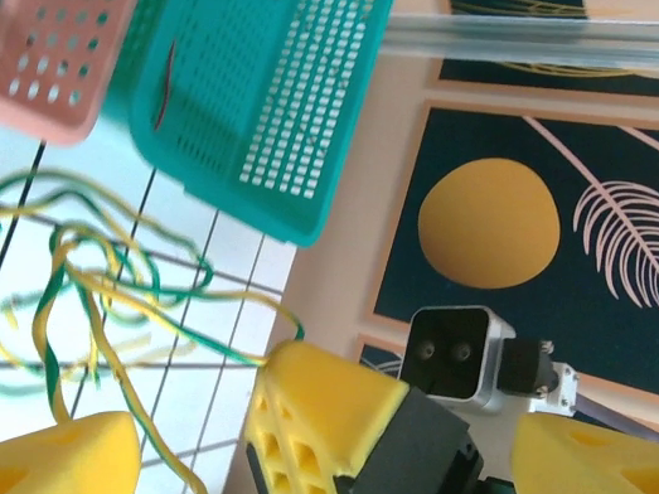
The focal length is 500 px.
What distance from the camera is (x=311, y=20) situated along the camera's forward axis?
51.5cm

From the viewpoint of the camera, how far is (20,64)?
27.3 centimetres

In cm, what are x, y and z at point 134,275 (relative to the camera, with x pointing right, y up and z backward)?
(-15.9, -2.3, -40.1)

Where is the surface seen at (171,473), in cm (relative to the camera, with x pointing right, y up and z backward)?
(-16.9, -24.3, -52.6)

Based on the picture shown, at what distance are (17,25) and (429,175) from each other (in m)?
0.530

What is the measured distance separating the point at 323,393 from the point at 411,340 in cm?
10.0

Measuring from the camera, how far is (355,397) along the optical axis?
0.142m

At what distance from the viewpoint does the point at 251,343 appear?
2.034ft

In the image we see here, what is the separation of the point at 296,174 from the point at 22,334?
10.62 inches

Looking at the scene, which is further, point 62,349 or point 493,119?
point 493,119

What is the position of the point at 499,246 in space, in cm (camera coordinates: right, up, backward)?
(22.1, 0.1, -65.2)

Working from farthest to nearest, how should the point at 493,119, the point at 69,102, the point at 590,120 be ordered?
1. the point at 493,119
2. the point at 590,120
3. the point at 69,102

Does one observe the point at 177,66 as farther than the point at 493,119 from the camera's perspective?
No

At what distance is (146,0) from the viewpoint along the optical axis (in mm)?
272

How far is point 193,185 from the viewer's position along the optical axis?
0.302 meters

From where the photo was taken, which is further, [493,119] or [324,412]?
[493,119]

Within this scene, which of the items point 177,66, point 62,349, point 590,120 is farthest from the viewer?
point 590,120

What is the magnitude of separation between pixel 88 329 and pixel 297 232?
18.8 centimetres

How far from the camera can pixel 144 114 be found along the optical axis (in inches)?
9.96

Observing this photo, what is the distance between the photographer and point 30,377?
1.134ft

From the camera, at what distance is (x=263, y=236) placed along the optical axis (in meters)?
0.592

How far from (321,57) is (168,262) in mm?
255

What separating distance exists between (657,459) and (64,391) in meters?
0.401
